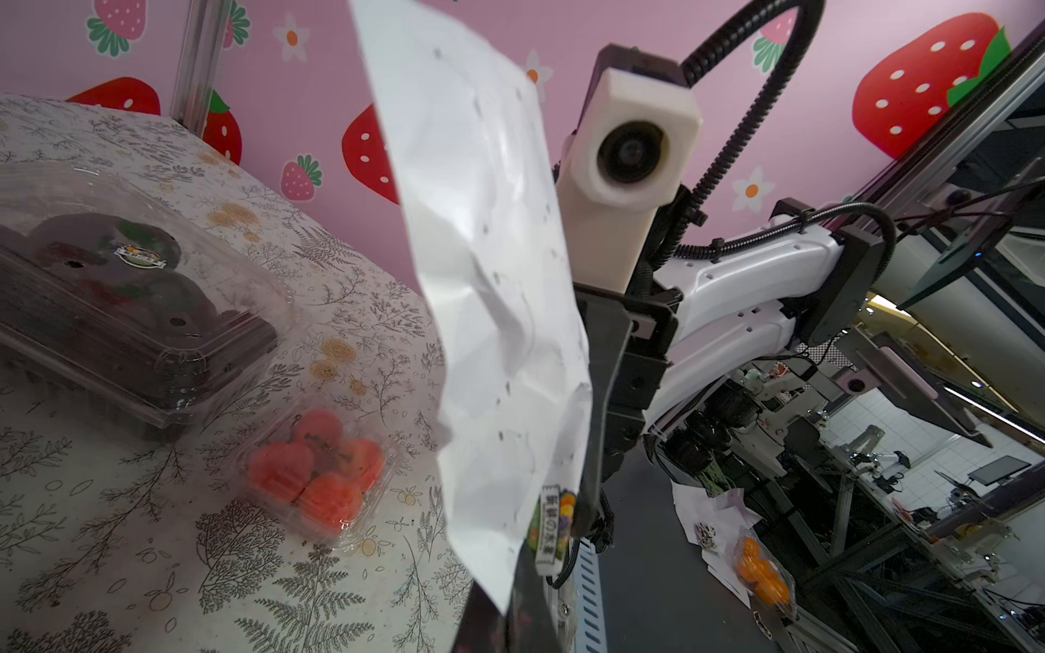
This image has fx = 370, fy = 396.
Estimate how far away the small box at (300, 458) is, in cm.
26.6
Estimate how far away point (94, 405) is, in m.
0.22
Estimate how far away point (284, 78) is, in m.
0.60
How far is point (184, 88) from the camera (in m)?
0.60
